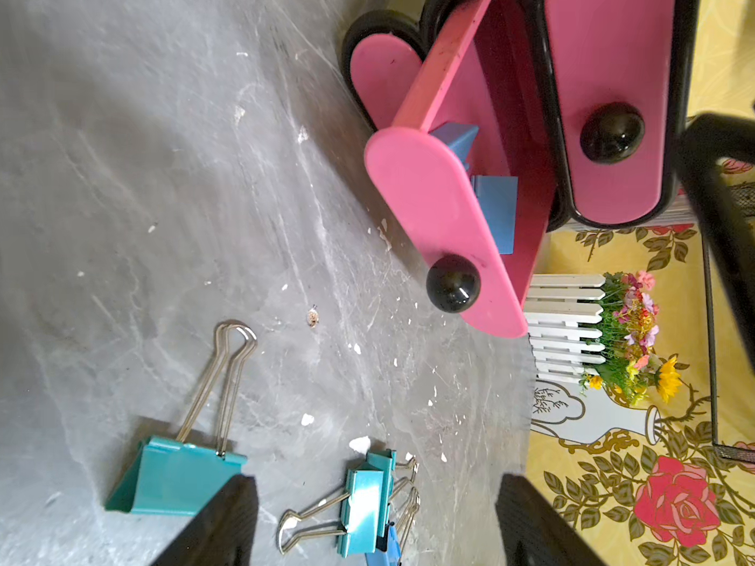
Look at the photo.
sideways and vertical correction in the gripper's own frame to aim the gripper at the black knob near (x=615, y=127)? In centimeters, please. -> Right by 13.2 cm, up by 7.4 cm.
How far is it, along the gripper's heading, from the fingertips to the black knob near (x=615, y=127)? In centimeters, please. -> 14.9 cm.
